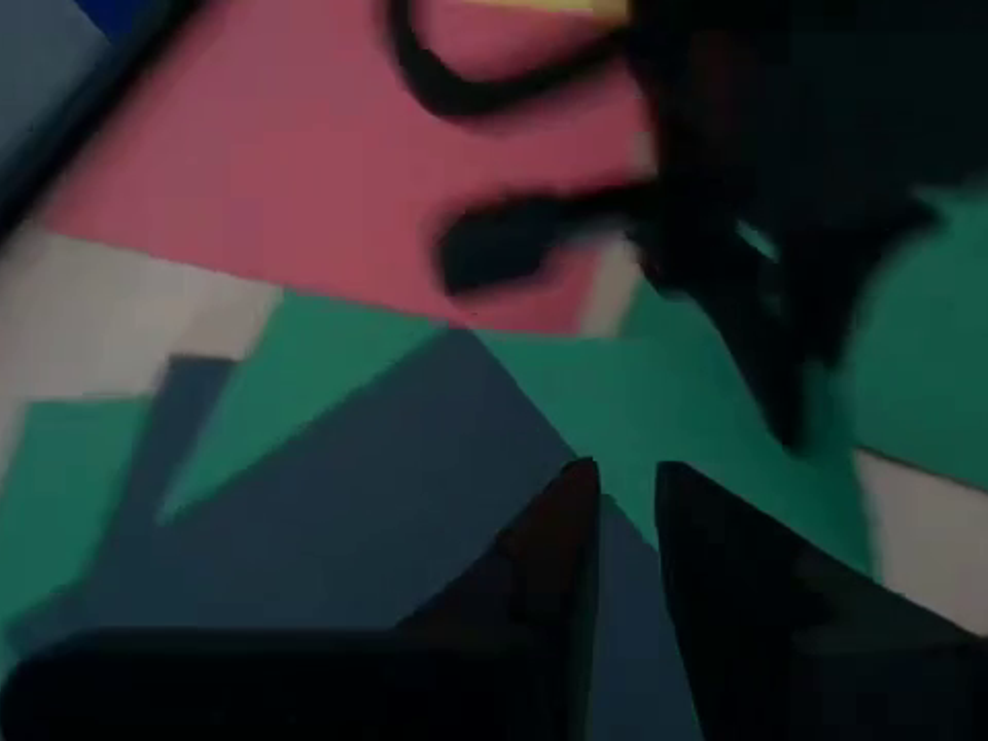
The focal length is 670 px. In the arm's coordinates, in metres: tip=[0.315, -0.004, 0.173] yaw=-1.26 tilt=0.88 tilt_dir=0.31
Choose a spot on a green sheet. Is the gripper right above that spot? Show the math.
Green sheet: pixel (58, 492)
Where the gripper would land: (595, 653)
Offset right in the picture ≈ -0.244 m
Offset up in the picture ≈ 0.068 m
Picture right, in the arm's axes = (cos(yaw), sin(yaw)) = (cos(-1.26), sin(-1.26)) = (0.306, -0.952)
Picture up, in the arm's axes = (-sin(yaw), cos(yaw)) = (0.952, 0.306)
Move = offset right * picture right + offset up * picture up = -0.244 * (0.306, -0.952) + 0.068 * (0.952, 0.306) = (-0.010, 0.253) m
Goal = tip + move = (0.315, -0.004) + (-0.010, 0.253) = (0.305, 0.249) m
Length of the move = sqrt((-0.010)^2 + 0.253^2) = 0.253 m
Lined up (within 0.02 m)? 0.253 >= 0.02, so no
